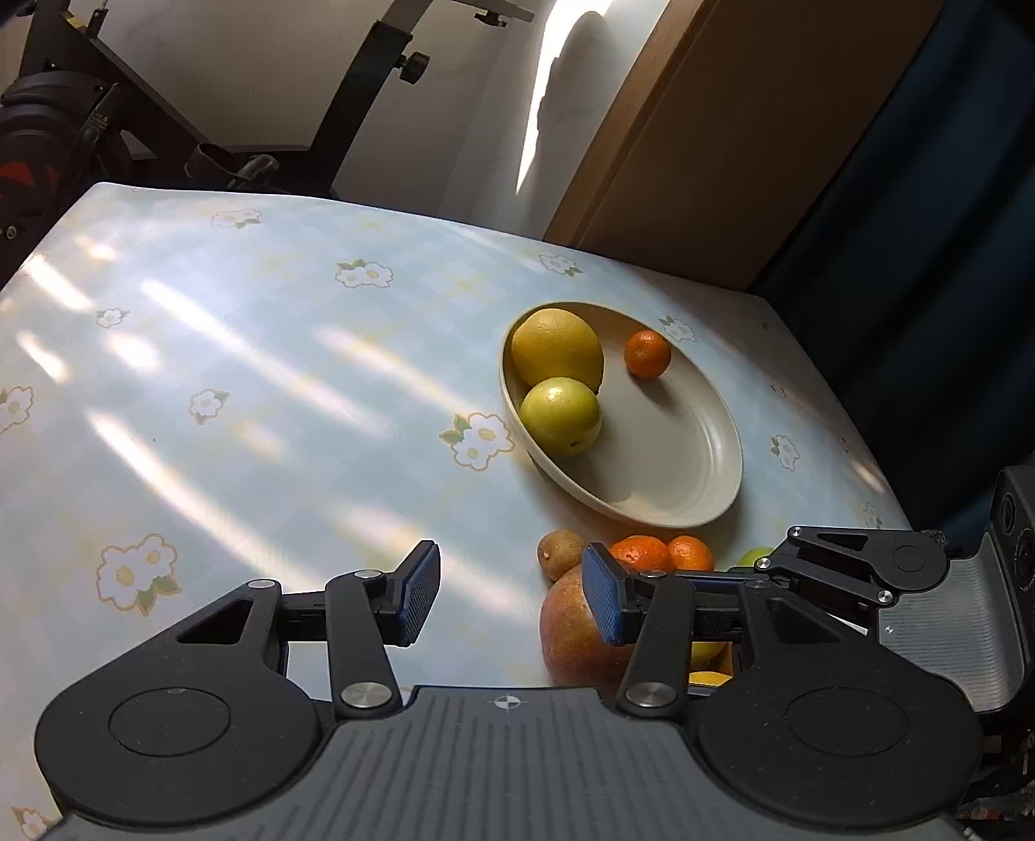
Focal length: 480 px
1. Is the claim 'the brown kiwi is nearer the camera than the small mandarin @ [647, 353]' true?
yes
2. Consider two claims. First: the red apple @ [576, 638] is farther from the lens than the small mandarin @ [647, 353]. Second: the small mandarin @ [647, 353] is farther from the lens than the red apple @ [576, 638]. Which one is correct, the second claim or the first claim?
the second claim
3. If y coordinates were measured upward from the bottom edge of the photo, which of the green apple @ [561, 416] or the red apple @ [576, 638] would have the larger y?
the green apple
